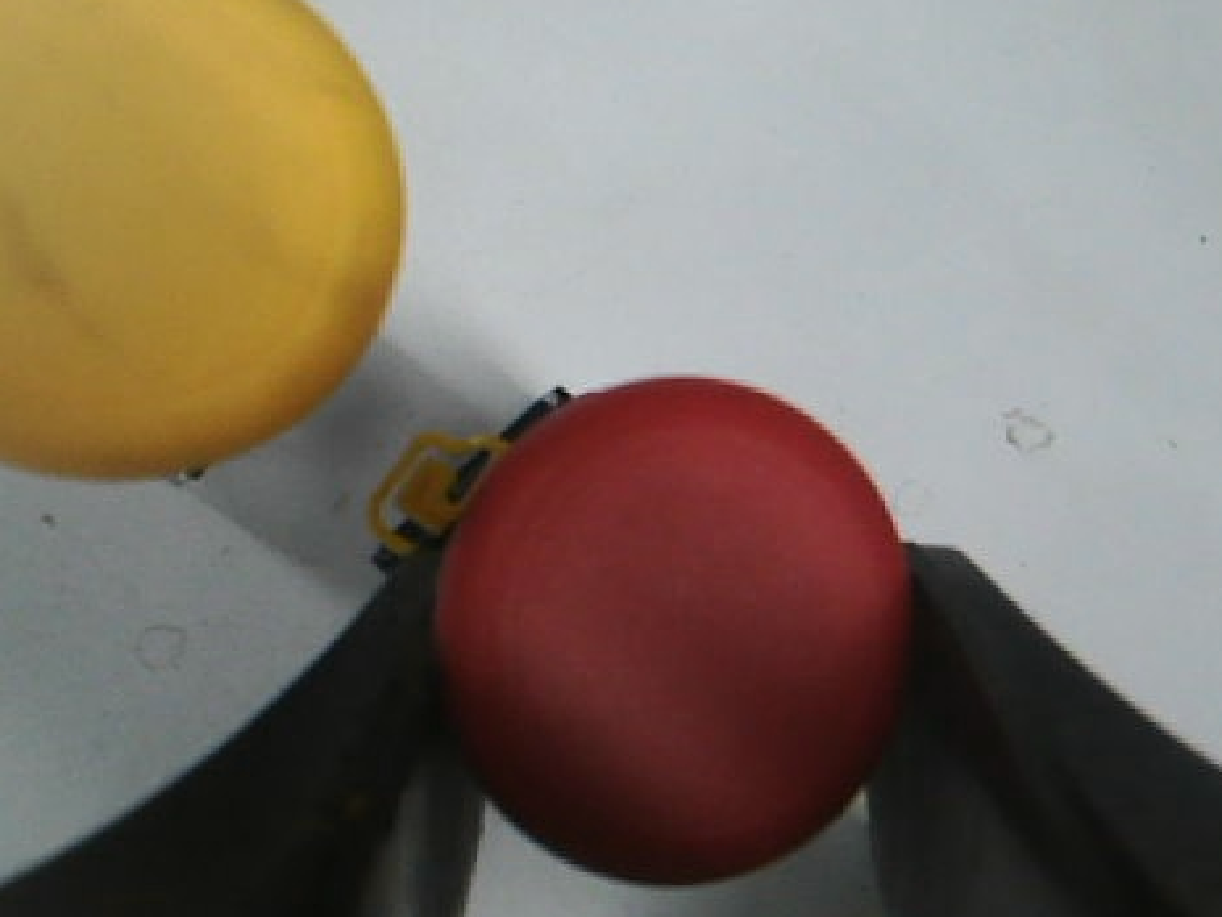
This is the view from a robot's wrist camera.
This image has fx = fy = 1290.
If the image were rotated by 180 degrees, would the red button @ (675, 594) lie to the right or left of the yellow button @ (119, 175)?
Left

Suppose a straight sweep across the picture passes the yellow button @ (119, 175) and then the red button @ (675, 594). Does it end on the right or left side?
Right

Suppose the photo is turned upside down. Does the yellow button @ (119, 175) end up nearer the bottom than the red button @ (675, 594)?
Yes

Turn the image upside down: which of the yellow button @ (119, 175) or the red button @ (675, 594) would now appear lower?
The yellow button

